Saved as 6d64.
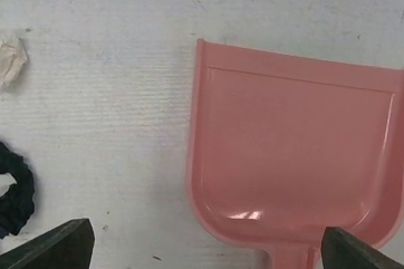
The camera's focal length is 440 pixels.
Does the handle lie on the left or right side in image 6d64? Right
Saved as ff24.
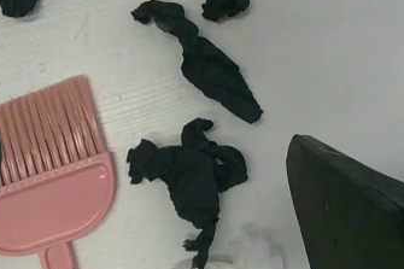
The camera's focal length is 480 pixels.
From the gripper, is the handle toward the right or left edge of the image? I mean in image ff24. Left
